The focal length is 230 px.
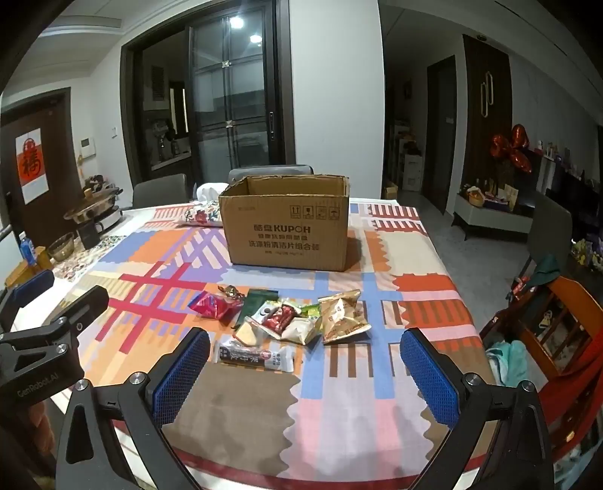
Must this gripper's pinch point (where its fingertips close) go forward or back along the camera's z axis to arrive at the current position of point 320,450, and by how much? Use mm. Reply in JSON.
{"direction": "forward", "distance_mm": 52}

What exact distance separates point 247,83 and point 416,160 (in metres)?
2.837

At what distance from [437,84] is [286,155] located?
8.830ft

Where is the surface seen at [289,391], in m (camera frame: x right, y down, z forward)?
(-0.019, 0.158, 0.247)

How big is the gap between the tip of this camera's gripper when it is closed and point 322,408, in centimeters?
16.6

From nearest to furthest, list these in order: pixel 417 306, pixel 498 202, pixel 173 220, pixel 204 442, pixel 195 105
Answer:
pixel 204 442, pixel 417 306, pixel 173 220, pixel 195 105, pixel 498 202

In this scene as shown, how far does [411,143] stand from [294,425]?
159.19 inches

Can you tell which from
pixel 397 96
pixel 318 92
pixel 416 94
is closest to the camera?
pixel 318 92

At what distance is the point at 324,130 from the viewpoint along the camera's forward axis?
1.361 metres

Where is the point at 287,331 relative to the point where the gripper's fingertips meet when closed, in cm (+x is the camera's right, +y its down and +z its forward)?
(-2.5, 6.1, 17.4)

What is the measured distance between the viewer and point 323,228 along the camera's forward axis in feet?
1.295

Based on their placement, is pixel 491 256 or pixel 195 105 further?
pixel 491 256

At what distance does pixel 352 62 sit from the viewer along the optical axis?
3.498 feet

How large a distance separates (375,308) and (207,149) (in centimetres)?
180.9

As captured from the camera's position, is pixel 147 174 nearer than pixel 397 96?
Yes

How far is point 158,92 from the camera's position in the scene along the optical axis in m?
1.910

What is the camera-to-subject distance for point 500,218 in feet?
5.853

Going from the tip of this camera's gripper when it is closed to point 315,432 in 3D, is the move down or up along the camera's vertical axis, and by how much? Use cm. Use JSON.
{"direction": "down", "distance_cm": 15.1}

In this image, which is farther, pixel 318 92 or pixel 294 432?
pixel 318 92

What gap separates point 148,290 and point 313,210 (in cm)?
37.7

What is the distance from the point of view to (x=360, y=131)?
4.377ft

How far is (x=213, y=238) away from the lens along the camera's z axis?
0.586m

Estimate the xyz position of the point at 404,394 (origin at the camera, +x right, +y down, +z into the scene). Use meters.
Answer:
(0.121, 0.163, 0.228)

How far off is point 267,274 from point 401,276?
26.0cm

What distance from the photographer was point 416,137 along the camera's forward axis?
3.160 m

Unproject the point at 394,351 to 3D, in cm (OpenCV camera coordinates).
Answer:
(12.3, 12.6, 28.5)

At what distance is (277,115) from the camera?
1.402 meters
